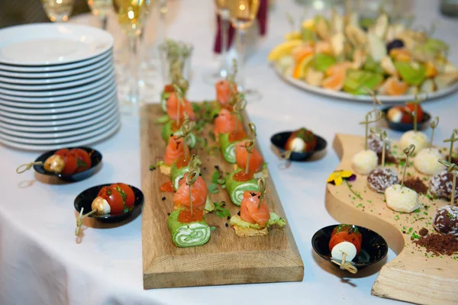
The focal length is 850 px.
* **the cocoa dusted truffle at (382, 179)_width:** 4 centimetres.
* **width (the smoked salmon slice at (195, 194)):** 4 centimetres.
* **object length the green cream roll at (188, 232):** 5 centimetres.
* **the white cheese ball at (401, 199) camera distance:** 99 centimetres.
